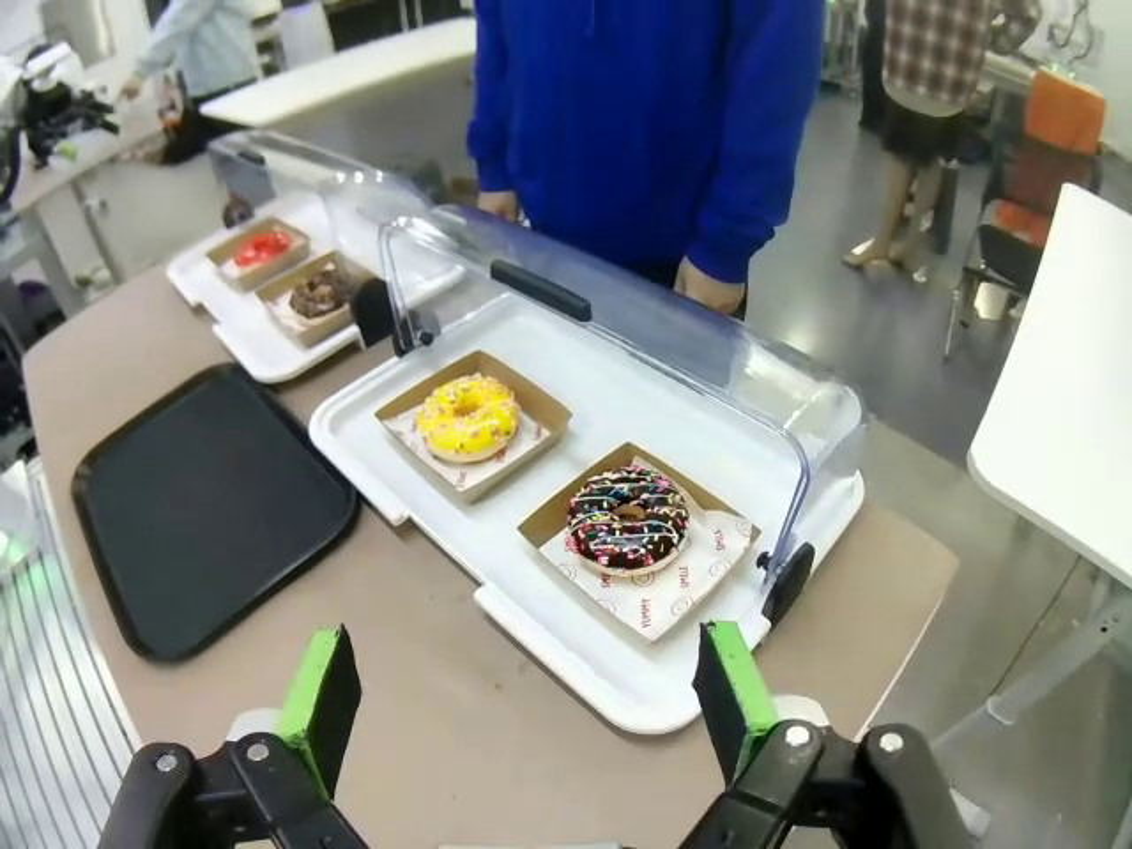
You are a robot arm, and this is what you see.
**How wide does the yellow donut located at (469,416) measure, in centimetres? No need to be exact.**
Around 9 centimetres across.

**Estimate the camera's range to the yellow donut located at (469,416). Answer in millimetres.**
Estimated at 571 millimetres.

